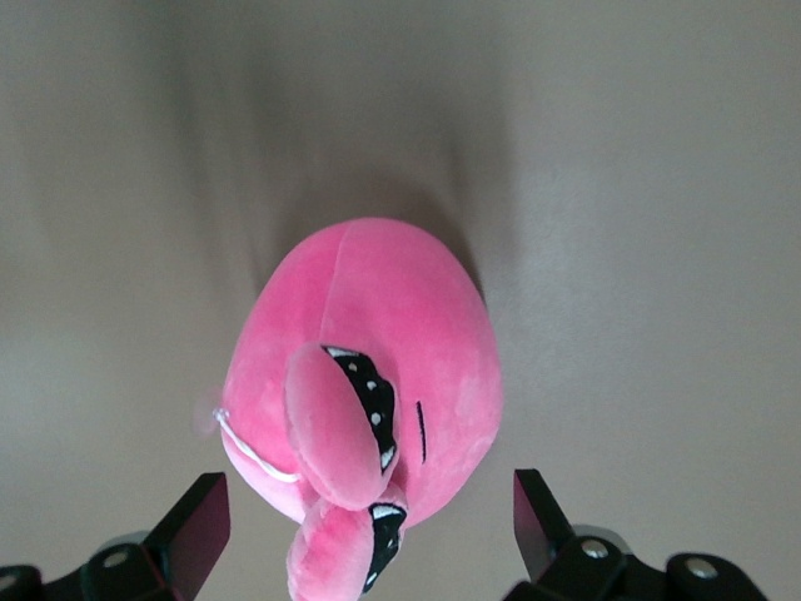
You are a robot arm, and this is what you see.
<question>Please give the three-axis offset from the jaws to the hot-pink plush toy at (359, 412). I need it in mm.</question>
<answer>5 millimetres to the left, 19 millimetres up, 13 millimetres forward.</answer>
